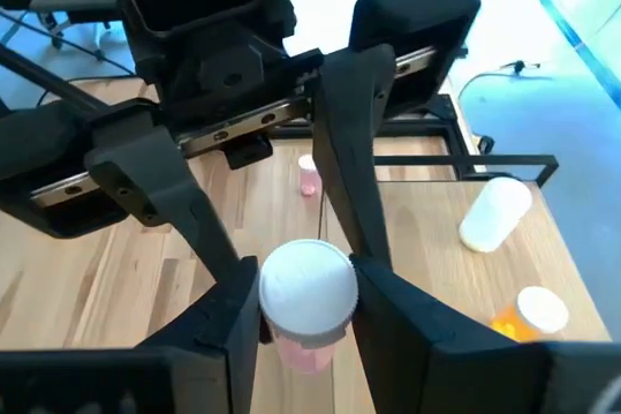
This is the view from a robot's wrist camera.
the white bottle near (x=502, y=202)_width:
3.2 centimetres
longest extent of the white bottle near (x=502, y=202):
6.3 centimetres
